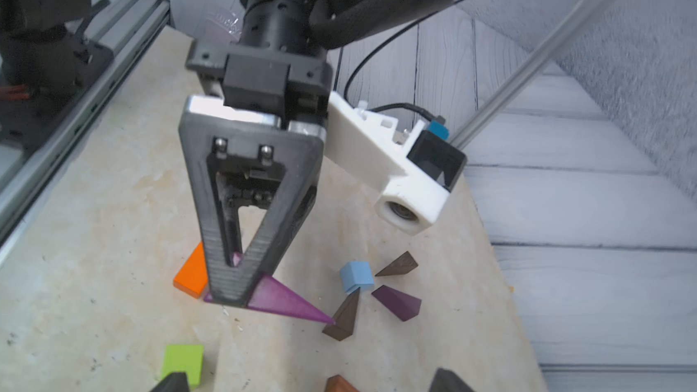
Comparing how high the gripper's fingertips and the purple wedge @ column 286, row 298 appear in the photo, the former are lower.
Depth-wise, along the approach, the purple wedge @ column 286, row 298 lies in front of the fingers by 4.0 centimeters.
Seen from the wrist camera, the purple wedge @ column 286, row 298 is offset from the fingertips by 1.3 centimeters left.
